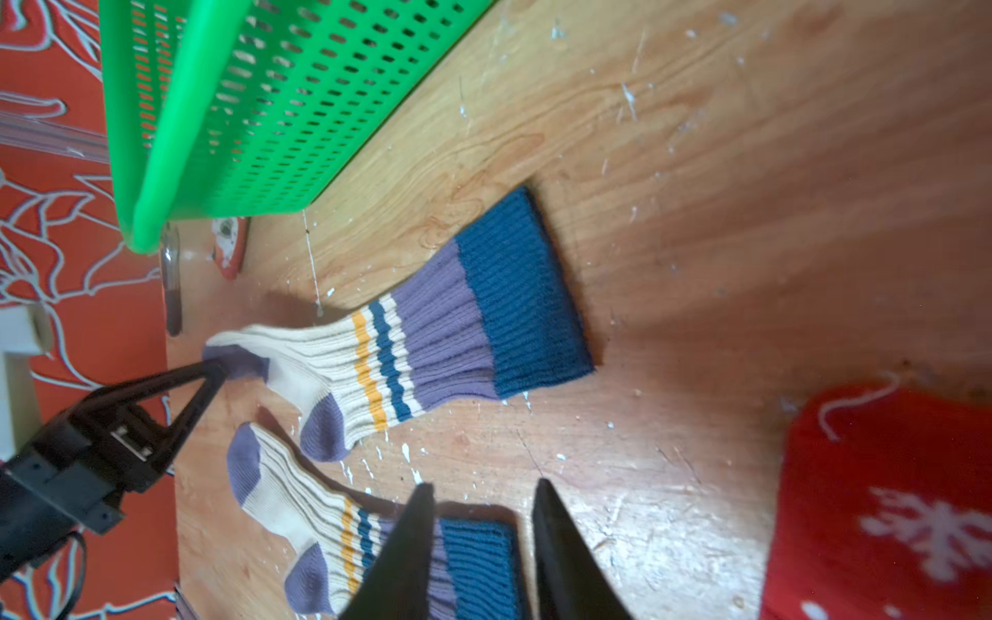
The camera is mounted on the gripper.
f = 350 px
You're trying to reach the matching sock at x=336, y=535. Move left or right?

left

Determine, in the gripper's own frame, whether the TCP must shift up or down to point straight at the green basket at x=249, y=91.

up

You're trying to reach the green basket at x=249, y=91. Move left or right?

left

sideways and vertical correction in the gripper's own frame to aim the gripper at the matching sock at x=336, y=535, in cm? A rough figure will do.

10 centimetres left / 15 centimetres down

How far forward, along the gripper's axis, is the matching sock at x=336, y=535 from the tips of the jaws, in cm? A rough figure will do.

8 centimetres

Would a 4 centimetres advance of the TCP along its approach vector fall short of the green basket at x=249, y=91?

yes

